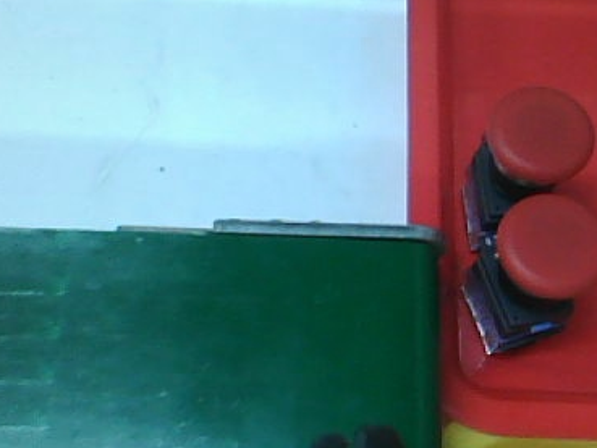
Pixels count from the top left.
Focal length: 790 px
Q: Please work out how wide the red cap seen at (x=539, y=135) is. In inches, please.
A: 1.5 inches
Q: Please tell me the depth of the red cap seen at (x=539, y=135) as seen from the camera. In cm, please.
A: 28.2 centimeters
